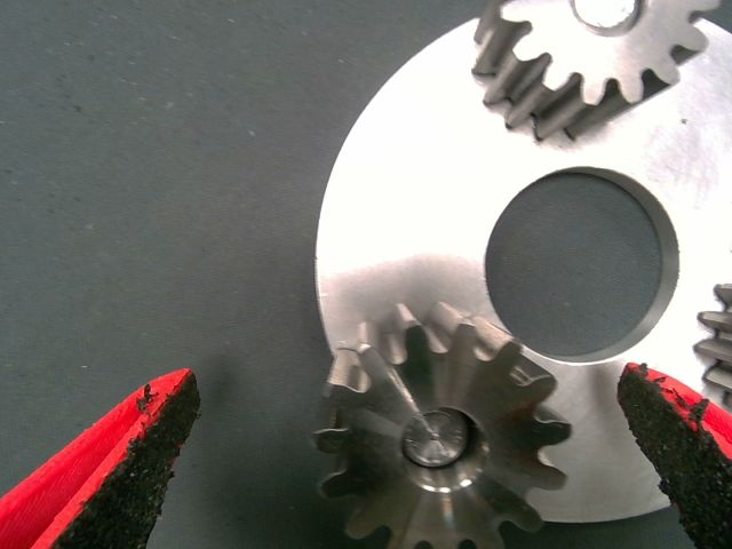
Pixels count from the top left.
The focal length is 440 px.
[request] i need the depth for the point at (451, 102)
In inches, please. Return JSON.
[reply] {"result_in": 4.2}
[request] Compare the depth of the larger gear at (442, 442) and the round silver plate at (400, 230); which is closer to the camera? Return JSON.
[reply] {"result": "larger gear"}
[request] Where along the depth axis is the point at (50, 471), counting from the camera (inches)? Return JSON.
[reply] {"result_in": 2.6}
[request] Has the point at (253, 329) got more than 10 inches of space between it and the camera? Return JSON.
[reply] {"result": false}
